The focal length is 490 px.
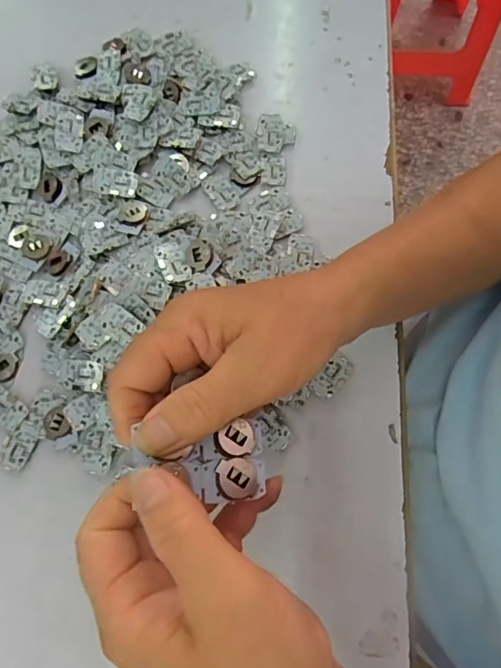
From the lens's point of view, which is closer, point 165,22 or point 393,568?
point 393,568

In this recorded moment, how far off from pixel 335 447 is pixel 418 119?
3.913 ft

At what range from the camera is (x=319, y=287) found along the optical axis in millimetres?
227

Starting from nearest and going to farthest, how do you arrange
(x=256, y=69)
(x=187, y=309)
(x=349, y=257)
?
(x=187, y=309) → (x=349, y=257) → (x=256, y=69)

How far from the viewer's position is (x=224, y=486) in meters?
0.220

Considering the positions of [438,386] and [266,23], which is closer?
[438,386]

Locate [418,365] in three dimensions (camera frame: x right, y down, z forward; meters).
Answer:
(0.117, 0.022, 0.334)

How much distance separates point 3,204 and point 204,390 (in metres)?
0.240

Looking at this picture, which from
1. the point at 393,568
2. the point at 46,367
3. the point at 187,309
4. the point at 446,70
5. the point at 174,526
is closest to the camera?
the point at 174,526

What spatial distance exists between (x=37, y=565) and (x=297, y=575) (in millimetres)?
154

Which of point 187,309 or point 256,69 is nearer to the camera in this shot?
point 187,309

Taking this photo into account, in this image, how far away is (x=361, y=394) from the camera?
0.319m

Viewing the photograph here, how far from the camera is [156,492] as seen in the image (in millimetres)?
189

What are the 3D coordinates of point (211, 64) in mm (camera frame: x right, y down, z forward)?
(-28, -205, 372)

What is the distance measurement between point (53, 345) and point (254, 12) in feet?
0.993

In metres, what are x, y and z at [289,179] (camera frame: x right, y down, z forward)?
(0.029, -0.113, 0.354)

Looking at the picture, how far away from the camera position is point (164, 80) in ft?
1.211

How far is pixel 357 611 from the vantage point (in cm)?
29.4

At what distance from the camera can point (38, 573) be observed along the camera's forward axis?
0.993 ft

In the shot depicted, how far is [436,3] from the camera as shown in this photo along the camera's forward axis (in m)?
1.317

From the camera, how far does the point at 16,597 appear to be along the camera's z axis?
0.301 m

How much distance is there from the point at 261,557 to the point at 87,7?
16.92 inches

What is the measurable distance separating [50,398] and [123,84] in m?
0.231
